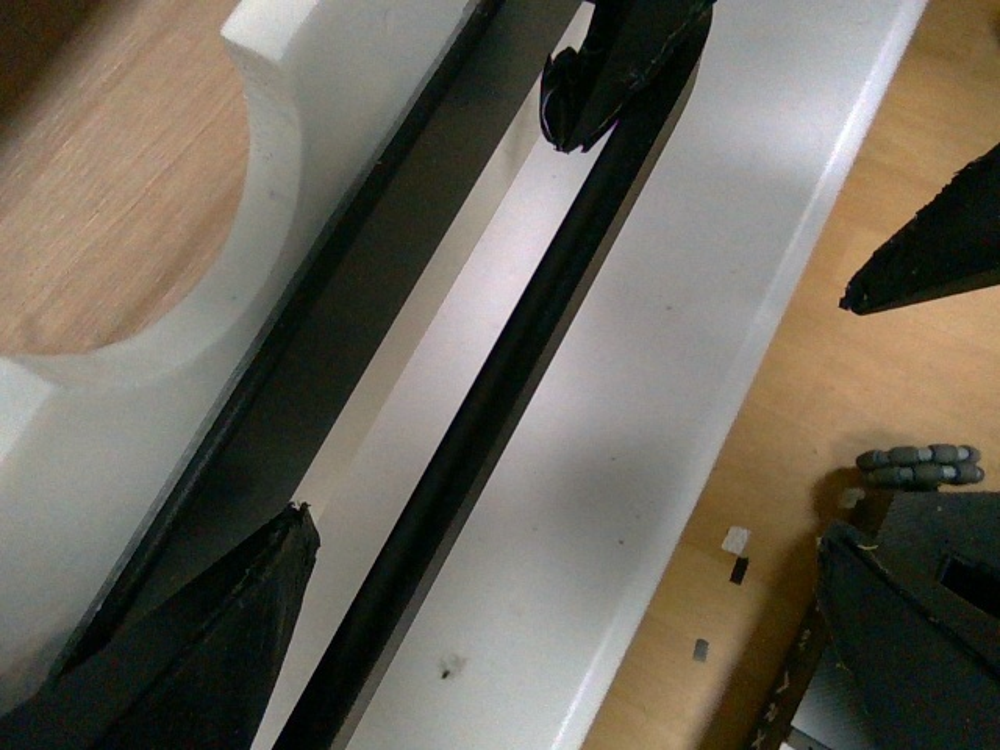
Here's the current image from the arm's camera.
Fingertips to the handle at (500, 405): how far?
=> 2.0 centimetres
